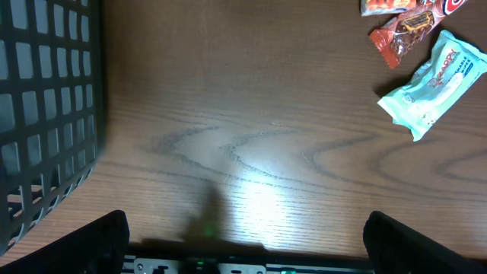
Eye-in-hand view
The Euclidean distance from the gripper fingertips to the pale teal pack seen at (416,103) is 29.4 centimeters.
The Euclidean distance from the gripper fingertips to the red-and-orange snack packet seen at (394,38) is 31.0 centimeters.
